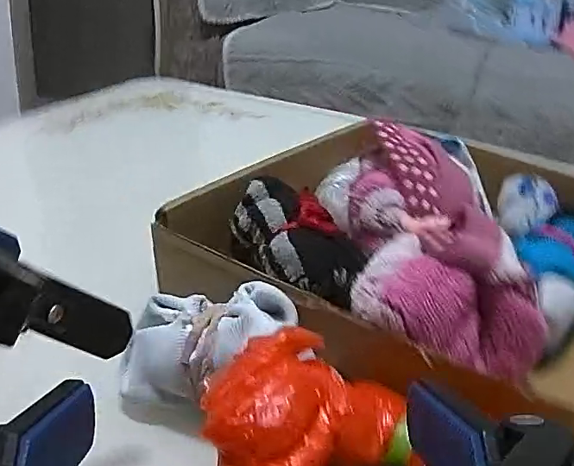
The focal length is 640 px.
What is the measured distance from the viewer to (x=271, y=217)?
31.5 centimetres

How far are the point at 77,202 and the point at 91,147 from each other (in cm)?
11.4

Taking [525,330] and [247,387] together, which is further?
[525,330]

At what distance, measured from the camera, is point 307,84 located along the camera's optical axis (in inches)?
51.92

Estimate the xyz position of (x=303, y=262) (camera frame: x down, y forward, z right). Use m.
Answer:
(0.013, 0.285, 0.007)

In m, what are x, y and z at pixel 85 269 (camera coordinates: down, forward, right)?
(0.021, 0.366, -0.118)

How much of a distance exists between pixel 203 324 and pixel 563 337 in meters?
0.185

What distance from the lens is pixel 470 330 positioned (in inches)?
9.53

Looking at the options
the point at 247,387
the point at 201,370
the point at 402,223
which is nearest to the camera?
the point at 247,387

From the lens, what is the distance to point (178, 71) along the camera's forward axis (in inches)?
60.43

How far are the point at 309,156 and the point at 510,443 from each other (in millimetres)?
313

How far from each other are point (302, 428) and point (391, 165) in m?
0.159

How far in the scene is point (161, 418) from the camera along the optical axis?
0.850 feet

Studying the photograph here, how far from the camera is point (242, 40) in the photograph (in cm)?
139.8

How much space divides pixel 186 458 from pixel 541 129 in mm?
1026

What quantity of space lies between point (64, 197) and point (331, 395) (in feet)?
1.072

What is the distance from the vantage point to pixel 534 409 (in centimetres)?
20.8

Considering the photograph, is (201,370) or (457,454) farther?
(201,370)

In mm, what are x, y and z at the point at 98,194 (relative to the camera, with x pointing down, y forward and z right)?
(-29, 462, -139)

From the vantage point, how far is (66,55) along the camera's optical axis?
238.9 cm

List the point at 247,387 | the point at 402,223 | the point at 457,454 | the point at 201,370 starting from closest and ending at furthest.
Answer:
the point at 457,454
the point at 247,387
the point at 201,370
the point at 402,223

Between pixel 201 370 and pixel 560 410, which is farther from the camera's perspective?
pixel 201 370

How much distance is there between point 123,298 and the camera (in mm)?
339
